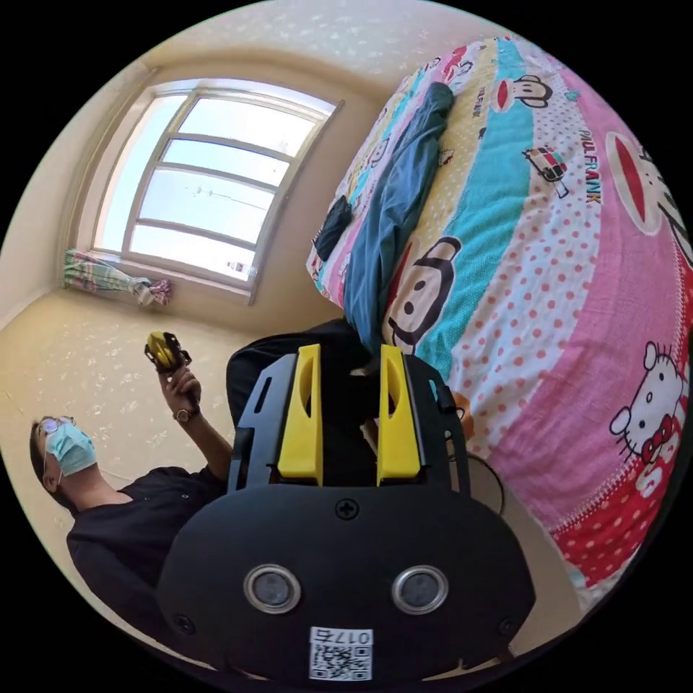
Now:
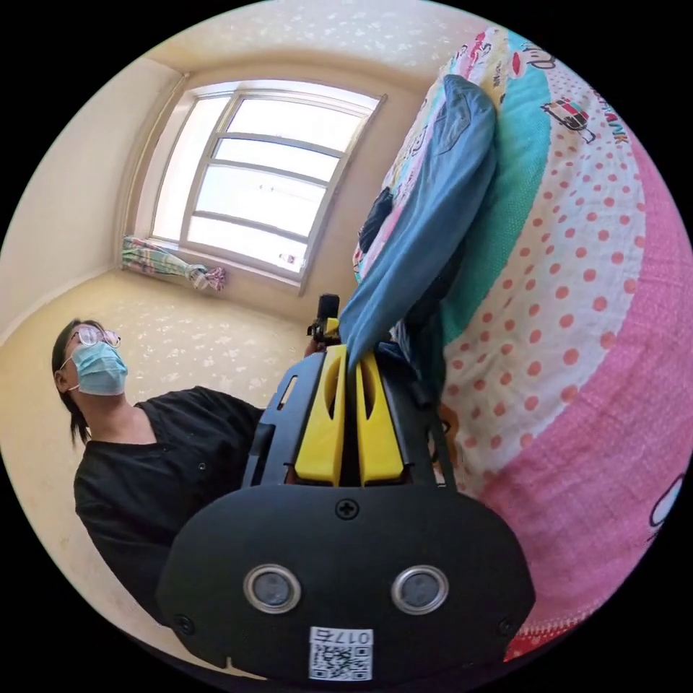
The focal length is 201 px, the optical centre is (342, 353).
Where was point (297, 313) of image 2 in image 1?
[248, 324]
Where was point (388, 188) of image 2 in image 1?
[344, 197]
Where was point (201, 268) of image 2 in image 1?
[145, 281]
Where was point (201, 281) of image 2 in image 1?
[146, 296]
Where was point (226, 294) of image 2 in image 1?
[172, 309]
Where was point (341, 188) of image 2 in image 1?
[292, 193]
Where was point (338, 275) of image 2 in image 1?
[286, 283]
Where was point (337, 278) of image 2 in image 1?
[286, 286]
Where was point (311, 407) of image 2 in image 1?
moved
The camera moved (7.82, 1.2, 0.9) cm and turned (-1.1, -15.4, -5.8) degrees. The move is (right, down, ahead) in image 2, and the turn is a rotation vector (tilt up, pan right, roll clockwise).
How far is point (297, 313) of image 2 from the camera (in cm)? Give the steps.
Same point in image 1: (248, 324)
Lens distortion: too large to triangulate
Estimated depth ~ 170.6 cm
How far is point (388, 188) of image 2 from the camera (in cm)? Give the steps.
Same point in image 1: (344, 197)
Lens distortion: too large to triangulate
Estimated depth ~ 71.3 cm
